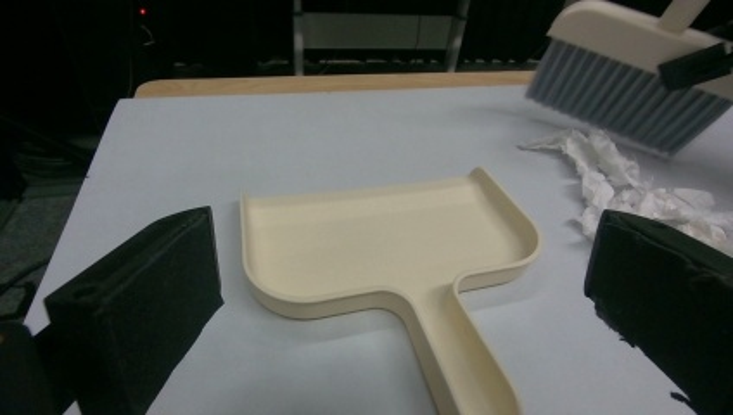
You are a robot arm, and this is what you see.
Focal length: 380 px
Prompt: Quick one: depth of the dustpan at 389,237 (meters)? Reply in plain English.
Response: The distance between the lens and the dustpan at 389,237 is 0.237m.

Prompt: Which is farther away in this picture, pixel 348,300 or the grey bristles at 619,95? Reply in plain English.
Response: From the camera's viewpoint, the farther of pixel 348,300 and the grey bristles at 619,95 is the grey bristles at 619,95.

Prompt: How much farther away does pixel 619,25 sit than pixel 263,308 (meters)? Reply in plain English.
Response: Relative to pixel 263,308, pixel 619,25 is further back by 0.103m.

